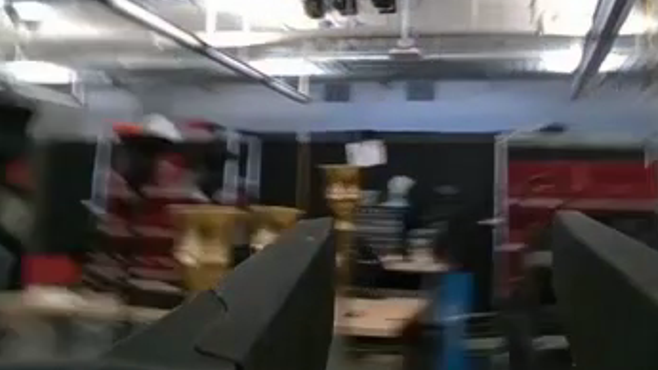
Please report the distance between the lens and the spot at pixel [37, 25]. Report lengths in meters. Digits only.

4.815

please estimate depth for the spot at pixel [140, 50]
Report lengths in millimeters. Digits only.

5365

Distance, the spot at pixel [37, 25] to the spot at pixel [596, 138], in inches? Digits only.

171.6

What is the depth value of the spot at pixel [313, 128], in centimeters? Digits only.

529.6

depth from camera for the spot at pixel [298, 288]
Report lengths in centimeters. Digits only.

7.9

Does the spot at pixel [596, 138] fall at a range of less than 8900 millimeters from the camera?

yes

